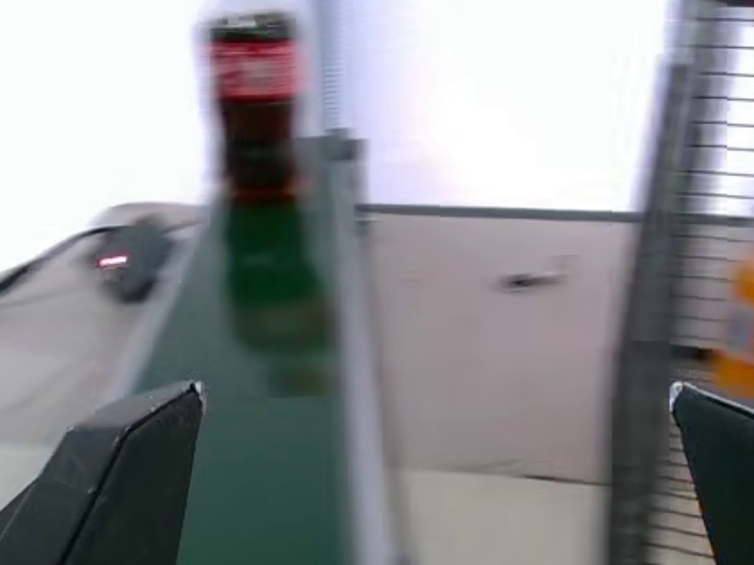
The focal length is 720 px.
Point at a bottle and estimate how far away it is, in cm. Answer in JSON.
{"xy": [252, 36], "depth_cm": 44.8}
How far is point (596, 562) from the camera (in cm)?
28.6
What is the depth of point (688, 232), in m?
0.20
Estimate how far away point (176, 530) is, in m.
0.09
